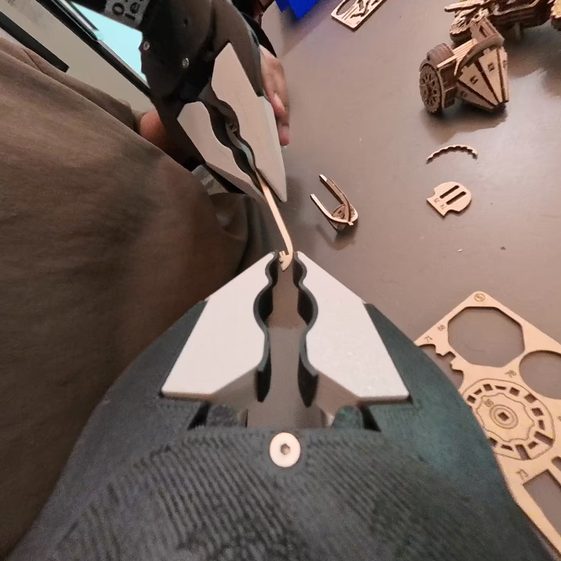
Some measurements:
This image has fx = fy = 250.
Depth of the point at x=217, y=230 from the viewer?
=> ~24.1 cm
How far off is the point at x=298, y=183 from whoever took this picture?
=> ~28.6 cm
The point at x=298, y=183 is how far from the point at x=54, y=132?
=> ~21.8 cm
